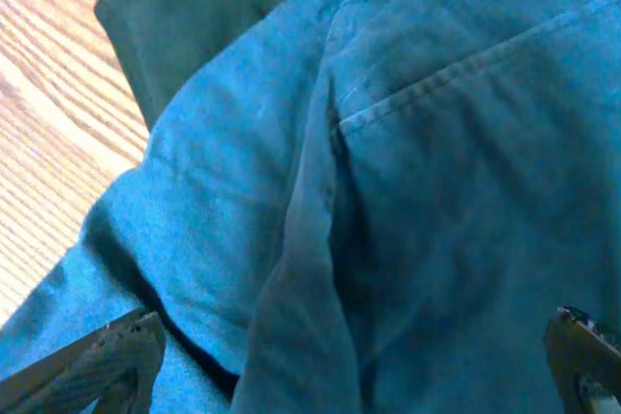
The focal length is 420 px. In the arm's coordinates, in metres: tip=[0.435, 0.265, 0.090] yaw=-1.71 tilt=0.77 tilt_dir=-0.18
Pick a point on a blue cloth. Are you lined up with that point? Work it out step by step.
Blue cloth: pixel (454, 157)
Spot straight below the gripper: (346, 325)
Gap right in the picture ≈ 0.046 m
Gap up in the picture ≈ 0.072 m
Picture right, in the arm's axes = (cos(yaw), sin(yaw)) = (cos(-1.71), sin(-1.71)) = (-0.139, -0.990)
Picture up, in the arm's axes = (-sin(yaw), cos(yaw)) = (0.990, -0.139)
Move = gap right · picture right + gap up · picture up = 0.046 · (-0.139, -0.990) + 0.072 · (0.990, -0.139) = (0.065, -0.056) m
New position = tip + move = (0.435, 0.265) + (0.065, -0.056) = (0.500, 0.209) m
Distance to move = √(0.065² + (-0.056)²) = 0.086 m
Lined up (within 0.02 m)? 0.086 ≥ 0.02, so no
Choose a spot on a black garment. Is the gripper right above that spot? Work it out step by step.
Black garment: pixel (176, 13)
Spot straight below the gripper: (346, 325)
Gap right in the picture ≈ -0.096 m
Gap up in the picture ≈ 0.160 m
Picture right, in the arm's axes = (cos(yaw), sin(yaw)) = (cos(-1.71), sin(-1.71)) = (-0.139, -0.990)
Picture up, in the arm's axes = (-sin(yaw), cos(yaw)) = (0.990, -0.139)
Move = gap right · picture right + gap up · picture up = -0.096 · (-0.139, -0.990) + 0.160 · (0.990, -0.139) = (0.172, 0.073) m
New position = tip + move = (0.435, 0.265) + (0.172, 0.073) = (0.607, 0.338) m
Distance to move = √(0.172² + 0.073²) = 0.187 m
Lined up (within 0.02 m)? 0.187 ≥ 0.02, so no
